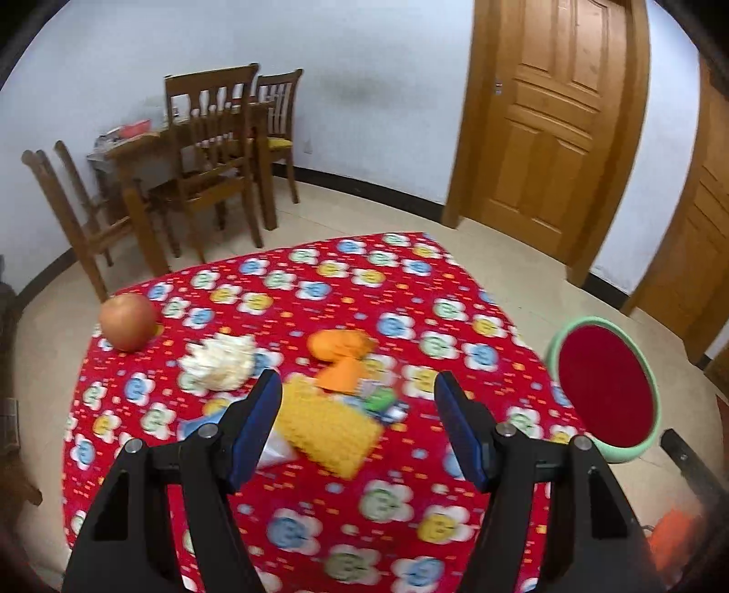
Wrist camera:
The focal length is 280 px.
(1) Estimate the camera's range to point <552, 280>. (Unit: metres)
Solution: Somewhere near 1.354m.
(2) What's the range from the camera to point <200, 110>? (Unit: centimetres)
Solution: 71.8cm, roughly.
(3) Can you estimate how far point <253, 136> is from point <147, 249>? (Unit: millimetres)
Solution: That's roughly 752mm.
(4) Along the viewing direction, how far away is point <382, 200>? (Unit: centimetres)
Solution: It's about 183.1cm away.
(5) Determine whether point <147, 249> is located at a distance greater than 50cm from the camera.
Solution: yes
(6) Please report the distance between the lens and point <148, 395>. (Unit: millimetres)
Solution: That's 213mm.
